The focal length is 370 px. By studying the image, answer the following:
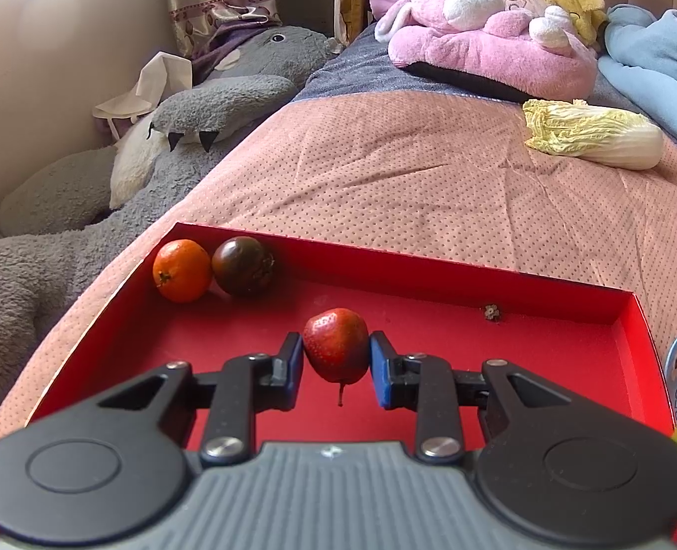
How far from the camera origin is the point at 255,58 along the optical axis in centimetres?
100.6

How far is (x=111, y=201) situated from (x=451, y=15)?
2.706 ft

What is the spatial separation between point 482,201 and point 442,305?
13.4 cm

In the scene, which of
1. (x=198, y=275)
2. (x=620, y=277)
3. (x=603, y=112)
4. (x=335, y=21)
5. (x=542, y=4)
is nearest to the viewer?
(x=198, y=275)

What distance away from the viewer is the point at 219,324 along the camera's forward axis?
22.3 cm

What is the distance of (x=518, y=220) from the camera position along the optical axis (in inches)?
11.70

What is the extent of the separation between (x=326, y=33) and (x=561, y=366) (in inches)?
58.04

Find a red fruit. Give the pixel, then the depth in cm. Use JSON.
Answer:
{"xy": [335, 351], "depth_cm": 13.7}

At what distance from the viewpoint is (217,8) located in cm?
106.9

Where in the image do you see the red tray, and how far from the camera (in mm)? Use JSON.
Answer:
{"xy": [456, 277], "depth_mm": 222}

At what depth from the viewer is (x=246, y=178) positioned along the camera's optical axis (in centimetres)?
33.0

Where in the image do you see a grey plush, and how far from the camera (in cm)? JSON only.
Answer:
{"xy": [78, 222], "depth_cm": 70.1}

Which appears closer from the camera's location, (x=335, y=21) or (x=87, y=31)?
(x=87, y=31)

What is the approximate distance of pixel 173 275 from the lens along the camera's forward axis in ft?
0.689

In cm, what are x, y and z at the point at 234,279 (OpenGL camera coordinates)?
(-6.3, -0.3, -21.9)

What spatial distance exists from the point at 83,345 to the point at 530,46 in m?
0.620

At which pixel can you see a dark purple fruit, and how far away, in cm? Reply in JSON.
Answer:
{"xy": [243, 266], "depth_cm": 21.9}

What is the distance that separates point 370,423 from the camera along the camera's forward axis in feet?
0.594

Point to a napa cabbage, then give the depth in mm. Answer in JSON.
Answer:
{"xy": [591, 137], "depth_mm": 352}

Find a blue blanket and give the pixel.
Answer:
[666, 54]

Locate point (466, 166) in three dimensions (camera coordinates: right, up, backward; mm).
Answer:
(133, 110, -355)

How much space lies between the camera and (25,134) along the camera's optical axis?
2.270 ft

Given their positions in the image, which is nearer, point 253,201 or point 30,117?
point 253,201
